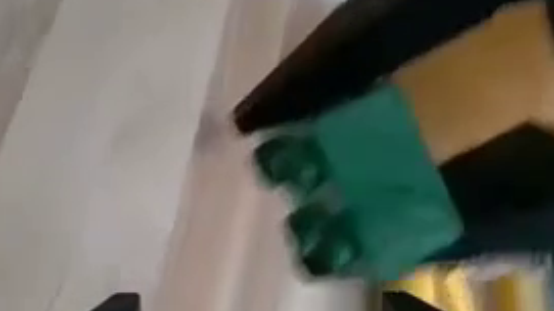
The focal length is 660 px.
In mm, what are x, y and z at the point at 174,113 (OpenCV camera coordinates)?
(-51, -20, 325)

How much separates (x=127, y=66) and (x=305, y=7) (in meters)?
0.169

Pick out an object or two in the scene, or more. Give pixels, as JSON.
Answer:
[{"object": "green block", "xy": [362, 197]}]

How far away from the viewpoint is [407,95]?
0.141 meters

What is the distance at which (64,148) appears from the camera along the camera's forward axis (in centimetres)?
26.9

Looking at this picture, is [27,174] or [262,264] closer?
[27,174]

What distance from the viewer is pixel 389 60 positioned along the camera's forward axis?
0.456 feet

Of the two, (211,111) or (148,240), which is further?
(211,111)

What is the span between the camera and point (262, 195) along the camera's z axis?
0.364m

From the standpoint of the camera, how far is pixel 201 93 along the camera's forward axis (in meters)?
0.345

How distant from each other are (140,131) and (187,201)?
0.134 feet

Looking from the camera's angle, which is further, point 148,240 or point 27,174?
point 148,240

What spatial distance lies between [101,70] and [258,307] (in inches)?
5.63

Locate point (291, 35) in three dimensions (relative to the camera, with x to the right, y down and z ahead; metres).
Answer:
(0.007, -0.073, 0.423)

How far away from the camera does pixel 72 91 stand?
11.00 inches

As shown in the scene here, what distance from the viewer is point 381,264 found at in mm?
143

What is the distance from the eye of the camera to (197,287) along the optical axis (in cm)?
30.9

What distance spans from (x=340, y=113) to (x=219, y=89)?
0.733ft
